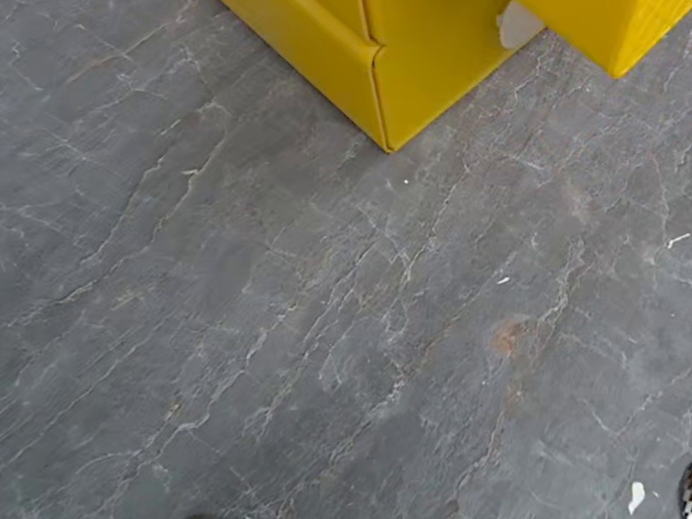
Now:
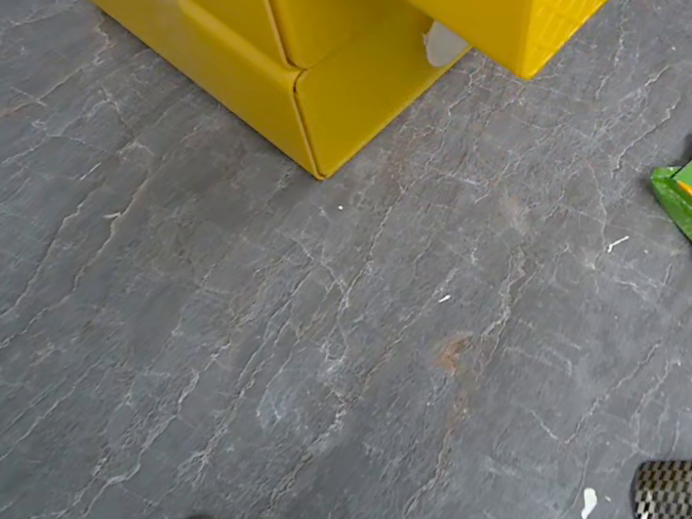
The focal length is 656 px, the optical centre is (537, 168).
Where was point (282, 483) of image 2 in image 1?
[341, 446]
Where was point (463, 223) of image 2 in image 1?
[525, 207]
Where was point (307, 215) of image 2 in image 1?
[374, 186]
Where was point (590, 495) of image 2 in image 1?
[638, 489]
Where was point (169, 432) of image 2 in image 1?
[237, 386]
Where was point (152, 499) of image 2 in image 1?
[219, 449]
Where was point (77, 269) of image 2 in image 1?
[156, 221]
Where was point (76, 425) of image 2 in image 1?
[151, 371]
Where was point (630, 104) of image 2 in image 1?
out of view
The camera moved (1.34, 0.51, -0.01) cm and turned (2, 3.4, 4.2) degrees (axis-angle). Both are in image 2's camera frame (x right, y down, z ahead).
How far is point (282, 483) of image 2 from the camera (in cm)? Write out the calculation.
Same point in image 1: (341, 446)
Lens distortion: small, but non-square pixels can throw off triangulation
Depth ≈ 26.1 cm
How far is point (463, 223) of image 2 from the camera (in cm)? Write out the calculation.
Same point in image 1: (525, 207)
Lens distortion: small
Without the rotation = (525, 207) rotated by (-2, -3.4, -4.2) degrees = (490, 232)
Disparity in x = 490 - 463 = 27 px
Pixels from centre = 490 - 537 = -47 px
Depth = (focal length · move right - pixels from centre · move ahead) / disparity = (656 · 1.34 - (-47) · (-0.01)) / 27 = (879.04 - 0.47) / 27 = 878.57 / 27 = 32.5 cm
